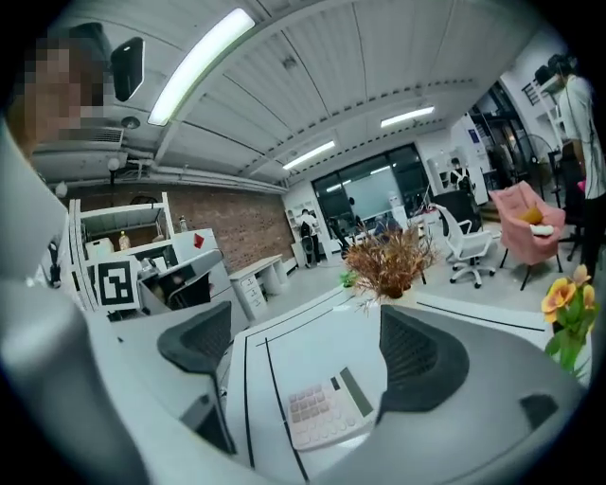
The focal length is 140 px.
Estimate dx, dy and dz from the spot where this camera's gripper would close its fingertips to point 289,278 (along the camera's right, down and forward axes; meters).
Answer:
(-0.339, 0.976, 3.345)

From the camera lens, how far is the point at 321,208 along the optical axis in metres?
4.616

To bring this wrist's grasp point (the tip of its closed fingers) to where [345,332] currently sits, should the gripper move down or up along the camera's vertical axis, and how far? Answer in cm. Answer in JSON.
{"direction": "down", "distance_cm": 20.8}

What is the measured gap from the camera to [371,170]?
3.773m

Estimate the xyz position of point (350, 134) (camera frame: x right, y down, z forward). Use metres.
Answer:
(1.104, -2.402, 2.816)

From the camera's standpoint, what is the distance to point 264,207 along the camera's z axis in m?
3.840

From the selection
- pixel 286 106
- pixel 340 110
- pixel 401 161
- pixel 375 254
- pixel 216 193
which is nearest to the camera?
pixel 375 254

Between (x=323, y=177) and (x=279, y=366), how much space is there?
4.703 metres

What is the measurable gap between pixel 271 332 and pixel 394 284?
1.370 ft

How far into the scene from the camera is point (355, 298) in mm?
487

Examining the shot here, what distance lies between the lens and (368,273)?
270 mm

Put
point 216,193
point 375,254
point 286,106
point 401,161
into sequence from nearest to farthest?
point 375,254 → point 286,106 → point 216,193 → point 401,161

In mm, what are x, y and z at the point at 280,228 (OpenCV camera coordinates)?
(-673, -260, 4239)

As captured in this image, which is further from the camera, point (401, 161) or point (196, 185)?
point (401, 161)

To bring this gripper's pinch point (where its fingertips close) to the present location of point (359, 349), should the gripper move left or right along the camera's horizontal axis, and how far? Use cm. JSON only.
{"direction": "right", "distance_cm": 13.7}

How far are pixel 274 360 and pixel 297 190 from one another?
4656mm

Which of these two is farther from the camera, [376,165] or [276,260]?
[376,165]

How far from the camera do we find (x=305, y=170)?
4314 millimetres

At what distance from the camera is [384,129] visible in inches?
109.80

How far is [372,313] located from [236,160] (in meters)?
3.258

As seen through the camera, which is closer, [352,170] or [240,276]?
[240,276]

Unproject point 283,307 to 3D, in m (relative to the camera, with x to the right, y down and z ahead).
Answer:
(-0.316, 1.125, 2.154)

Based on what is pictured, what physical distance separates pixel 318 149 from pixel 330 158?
166.1 centimetres

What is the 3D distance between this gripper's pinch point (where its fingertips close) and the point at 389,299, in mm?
300

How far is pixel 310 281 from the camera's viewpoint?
291.7 centimetres

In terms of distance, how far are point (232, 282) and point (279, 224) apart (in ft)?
8.428

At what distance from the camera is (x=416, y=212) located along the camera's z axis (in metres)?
3.400
